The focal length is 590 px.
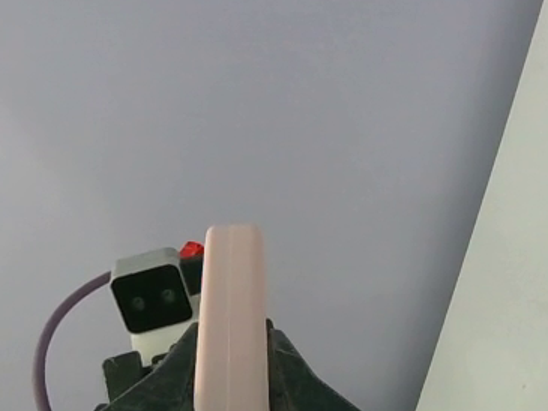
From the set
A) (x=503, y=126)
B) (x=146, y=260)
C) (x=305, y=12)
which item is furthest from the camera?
(x=503, y=126)

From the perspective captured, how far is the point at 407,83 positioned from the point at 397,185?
0.455ft

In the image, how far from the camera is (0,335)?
2.448 feet

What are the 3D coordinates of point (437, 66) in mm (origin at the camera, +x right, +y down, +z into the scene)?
(223, -188, 838)

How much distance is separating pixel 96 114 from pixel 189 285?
0.479 meters

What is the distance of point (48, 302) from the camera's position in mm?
756

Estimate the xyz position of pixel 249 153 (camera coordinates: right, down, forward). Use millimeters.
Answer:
(-33, -67, 796)

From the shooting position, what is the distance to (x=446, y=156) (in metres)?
0.846

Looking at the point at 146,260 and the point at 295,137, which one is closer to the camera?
the point at 146,260

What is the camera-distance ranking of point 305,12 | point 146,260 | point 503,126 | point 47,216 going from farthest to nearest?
1. point 503,126
2. point 305,12
3. point 47,216
4. point 146,260

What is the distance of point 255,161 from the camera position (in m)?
0.798

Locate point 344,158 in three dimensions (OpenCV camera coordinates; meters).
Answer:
(0.095, -0.063, 0.820)

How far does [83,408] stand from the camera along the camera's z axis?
77.1 cm

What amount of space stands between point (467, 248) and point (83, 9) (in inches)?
23.91

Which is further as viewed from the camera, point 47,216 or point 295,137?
point 295,137

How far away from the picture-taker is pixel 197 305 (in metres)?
0.344

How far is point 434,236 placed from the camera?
847 mm

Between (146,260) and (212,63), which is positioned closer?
(146,260)

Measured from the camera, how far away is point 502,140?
858 millimetres

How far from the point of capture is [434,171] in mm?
844

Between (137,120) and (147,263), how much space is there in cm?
45.5

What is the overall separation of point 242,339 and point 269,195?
0.702 meters

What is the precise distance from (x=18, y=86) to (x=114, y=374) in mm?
545
